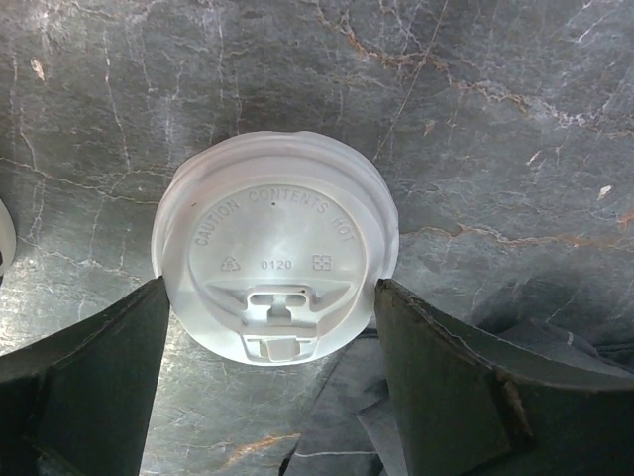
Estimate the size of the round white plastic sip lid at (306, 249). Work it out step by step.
True size ≈ 8.3 cm
Edge pixels: (151, 246), (397, 251)
Apparent size = sqrt((397 - 151)^2 + (251 - 246)^2) = 246 px
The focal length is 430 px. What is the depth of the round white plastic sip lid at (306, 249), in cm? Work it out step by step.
Depth = focal length * true size / apparent size = 430 * 8.3 / 246 = 14.5 cm
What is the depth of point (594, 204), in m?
0.15
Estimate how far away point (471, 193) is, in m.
0.15
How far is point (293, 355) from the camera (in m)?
0.15
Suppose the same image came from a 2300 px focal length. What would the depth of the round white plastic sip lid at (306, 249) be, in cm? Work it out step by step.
Depth = focal length * true size / apparent size = 2300 * 8.3 / 246 = 77.6 cm
